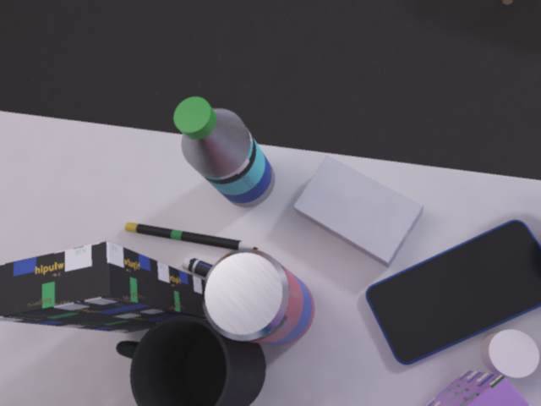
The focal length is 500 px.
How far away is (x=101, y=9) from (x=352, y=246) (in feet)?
5.432

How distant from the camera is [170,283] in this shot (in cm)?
41.1

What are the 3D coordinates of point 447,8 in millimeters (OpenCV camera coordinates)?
(516, -566, 1445)

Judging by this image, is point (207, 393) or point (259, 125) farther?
point (259, 125)

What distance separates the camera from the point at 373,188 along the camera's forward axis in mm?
454

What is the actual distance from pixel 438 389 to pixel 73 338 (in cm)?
35.7

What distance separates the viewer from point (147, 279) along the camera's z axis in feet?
1.224

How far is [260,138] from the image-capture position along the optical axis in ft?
4.820

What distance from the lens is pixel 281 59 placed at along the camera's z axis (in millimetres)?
1533

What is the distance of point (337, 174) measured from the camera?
46.6cm

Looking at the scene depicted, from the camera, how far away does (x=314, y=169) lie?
50.1cm

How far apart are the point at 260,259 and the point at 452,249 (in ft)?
0.609

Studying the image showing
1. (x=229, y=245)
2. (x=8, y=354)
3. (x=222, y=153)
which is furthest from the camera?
(x=8, y=354)

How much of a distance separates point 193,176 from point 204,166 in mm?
129

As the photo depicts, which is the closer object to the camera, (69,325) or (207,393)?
(69,325)

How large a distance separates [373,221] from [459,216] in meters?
0.081

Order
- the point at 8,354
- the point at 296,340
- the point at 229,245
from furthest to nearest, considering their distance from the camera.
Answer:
the point at 8,354 > the point at 229,245 > the point at 296,340

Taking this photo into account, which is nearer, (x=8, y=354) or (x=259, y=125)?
(x=8, y=354)

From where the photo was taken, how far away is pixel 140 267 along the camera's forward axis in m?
0.366

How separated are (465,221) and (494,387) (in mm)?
209

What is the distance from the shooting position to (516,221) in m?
0.432

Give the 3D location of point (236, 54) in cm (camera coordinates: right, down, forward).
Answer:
(-10.9, -47.3, 157.9)

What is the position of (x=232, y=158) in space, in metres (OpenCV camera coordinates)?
(-0.031, -0.036, 0.406)
